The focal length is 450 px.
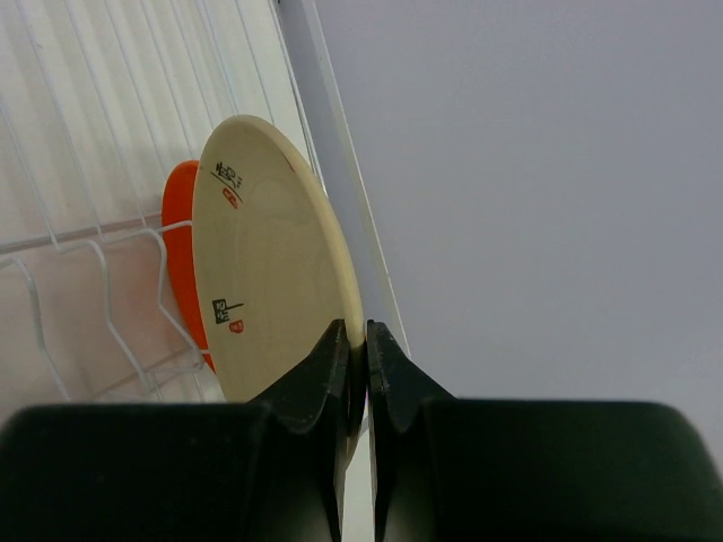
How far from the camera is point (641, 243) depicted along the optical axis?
442 mm

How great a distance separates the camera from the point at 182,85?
373mm

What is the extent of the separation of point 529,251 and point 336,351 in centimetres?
42.9

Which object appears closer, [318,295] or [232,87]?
[318,295]

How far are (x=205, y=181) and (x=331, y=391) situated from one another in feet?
0.544

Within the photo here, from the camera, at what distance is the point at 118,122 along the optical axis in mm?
316

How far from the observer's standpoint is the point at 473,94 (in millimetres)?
485

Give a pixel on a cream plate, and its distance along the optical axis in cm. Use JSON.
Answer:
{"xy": [266, 260], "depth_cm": 20.7}

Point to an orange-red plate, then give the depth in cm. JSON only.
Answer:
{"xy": [175, 217], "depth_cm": 29.9}

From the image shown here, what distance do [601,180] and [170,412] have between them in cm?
49.9

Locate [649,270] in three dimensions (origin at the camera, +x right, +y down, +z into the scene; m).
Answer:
(0.293, 0.001, 0.443)

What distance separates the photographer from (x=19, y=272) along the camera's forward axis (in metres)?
0.248

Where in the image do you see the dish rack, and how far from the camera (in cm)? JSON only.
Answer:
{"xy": [68, 243], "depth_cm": 27.3}

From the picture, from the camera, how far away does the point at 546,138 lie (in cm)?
46.2

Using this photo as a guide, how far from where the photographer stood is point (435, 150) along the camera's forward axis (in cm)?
51.4

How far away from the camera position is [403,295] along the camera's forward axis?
0.567 m

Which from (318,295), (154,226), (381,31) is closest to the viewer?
(318,295)

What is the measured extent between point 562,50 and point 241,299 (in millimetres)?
412

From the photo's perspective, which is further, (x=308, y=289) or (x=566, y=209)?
(x=566, y=209)

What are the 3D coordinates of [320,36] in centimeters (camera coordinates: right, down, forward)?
(-4.6, -28.9, 54.9)
